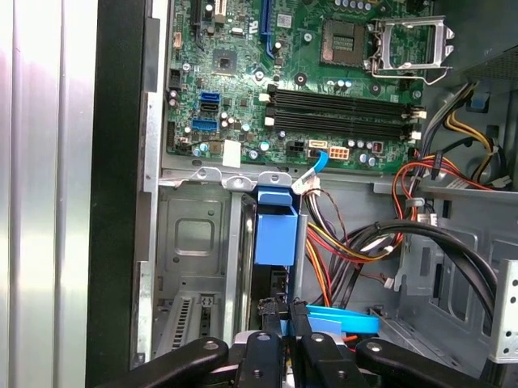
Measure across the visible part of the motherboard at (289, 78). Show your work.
Physical size: about 24.3 cm
Endpoints: (169, 71), (422, 87)
Size in the image = sqrt((422 - 169)^2 + (87 - 71)^2) = 254 px
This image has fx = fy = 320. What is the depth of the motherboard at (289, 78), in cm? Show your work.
Depth = focal length * physical size / size in the image = 320 * 24.3 / 254 = 30.6 cm
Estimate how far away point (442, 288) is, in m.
0.282
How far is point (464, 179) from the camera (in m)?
0.285
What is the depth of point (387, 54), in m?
0.304
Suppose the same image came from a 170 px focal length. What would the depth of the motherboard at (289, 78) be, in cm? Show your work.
Depth = focal length * physical size / size in the image = 170 * 24.3 / 254 = 16.3 cm
